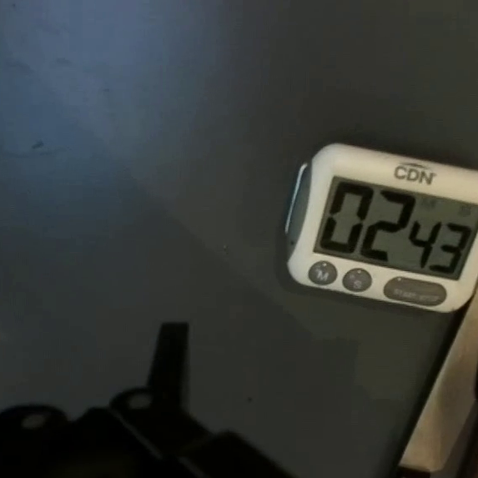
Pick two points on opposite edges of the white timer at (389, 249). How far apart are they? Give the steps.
Real size ≈ 6.1 cm
Opposite edges: (379, 300), (408, 158)
Size in the image = √((408 − 379)² + (300 − 158)²) = 145 px
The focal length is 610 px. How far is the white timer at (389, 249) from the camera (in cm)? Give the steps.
Depth = focal length × real size / size in the image = 610 × 6.1 / 145 = 25.7 cm
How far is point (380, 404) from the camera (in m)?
0.31
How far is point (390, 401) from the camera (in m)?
0.31
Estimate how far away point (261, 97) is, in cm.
25.7
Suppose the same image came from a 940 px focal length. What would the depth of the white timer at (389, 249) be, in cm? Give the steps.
Depth = focal length × real size / size in the image = 940 × 6.1 / 145 = 39.5 cm
